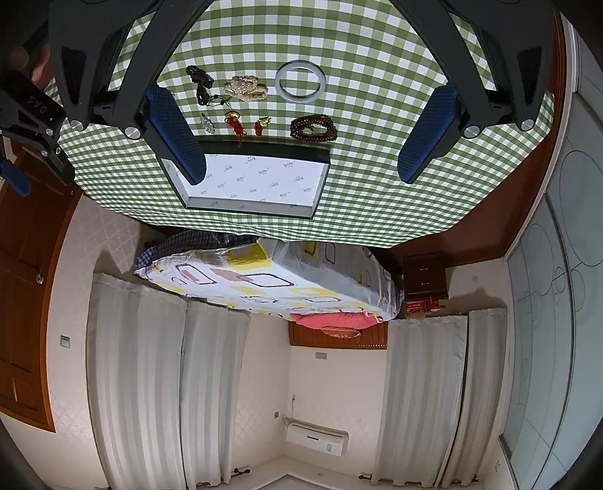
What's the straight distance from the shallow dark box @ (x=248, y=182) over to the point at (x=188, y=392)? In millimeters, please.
2055
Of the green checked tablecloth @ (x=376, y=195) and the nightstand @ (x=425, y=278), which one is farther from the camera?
nightstand
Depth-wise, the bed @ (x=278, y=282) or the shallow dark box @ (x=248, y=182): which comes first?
shallow dark box
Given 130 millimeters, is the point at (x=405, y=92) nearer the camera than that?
No.
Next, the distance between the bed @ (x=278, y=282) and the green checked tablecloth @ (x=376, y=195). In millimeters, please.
683
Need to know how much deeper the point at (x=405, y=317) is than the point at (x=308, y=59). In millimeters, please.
1903
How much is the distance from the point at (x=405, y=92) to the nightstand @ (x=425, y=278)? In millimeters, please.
2154
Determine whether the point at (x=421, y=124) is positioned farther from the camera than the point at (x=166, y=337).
No.
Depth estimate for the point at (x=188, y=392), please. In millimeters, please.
1616
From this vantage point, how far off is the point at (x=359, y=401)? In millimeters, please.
2294
